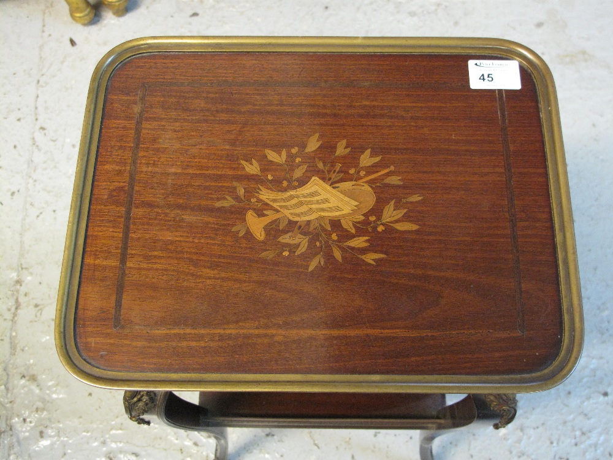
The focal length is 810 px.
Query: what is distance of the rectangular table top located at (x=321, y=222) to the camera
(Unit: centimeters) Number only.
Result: 68.0
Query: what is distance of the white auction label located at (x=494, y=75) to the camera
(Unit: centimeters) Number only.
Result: 72.0
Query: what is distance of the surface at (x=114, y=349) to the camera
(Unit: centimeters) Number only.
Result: 65.5
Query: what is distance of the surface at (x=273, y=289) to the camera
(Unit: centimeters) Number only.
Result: 66.4
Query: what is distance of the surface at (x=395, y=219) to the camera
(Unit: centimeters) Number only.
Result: 67.9
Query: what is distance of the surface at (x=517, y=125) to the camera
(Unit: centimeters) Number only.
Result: 70.6
